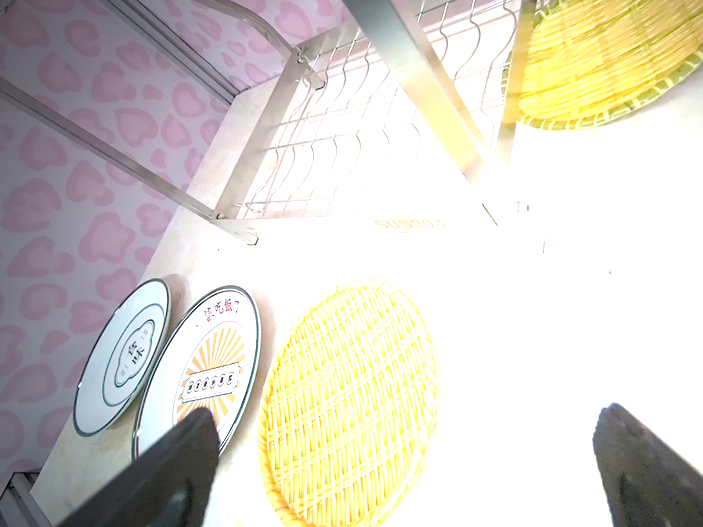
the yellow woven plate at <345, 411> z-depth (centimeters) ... 30.8
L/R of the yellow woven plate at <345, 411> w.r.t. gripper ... left
